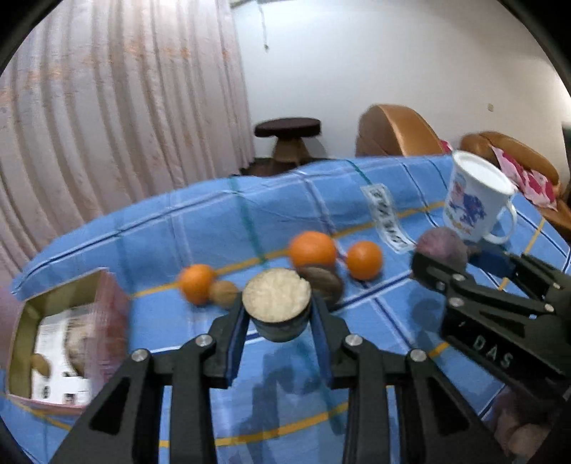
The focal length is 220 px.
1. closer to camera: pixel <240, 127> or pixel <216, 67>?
pixel <216, 67>
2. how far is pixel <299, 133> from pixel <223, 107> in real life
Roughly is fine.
2 feet
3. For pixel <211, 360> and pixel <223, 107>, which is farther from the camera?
pixel <223, 107>
